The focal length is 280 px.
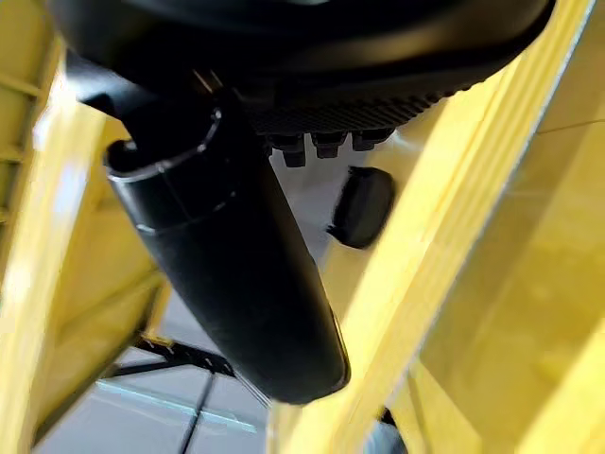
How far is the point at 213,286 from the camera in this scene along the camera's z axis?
61 mm

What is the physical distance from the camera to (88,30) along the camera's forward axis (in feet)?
0.140

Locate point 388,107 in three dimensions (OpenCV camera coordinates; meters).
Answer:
(0.020, -0.029, 0.064)

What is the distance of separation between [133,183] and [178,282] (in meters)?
0.022

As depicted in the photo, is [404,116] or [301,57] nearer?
[301,57]

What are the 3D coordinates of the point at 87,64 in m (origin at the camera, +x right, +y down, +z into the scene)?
(-0.036, -0.029, 0.048)

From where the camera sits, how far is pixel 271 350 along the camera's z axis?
72 millimetres

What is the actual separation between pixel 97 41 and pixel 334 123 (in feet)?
0.160

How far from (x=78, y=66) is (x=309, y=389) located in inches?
3.52

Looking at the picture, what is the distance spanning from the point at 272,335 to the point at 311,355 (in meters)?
0.014

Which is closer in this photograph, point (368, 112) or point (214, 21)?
point (214, 21)

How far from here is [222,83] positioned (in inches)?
2.08

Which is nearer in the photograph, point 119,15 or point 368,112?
point 119,15

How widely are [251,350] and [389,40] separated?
0.232 ft

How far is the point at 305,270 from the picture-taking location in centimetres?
6.9

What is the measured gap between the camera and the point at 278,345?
0.072 meters

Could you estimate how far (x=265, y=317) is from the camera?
67mm

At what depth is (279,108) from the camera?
0.201ft

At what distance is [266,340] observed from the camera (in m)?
0.070

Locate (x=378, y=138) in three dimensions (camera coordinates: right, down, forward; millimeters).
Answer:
(27, -34, 100)

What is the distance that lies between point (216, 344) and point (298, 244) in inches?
1.31
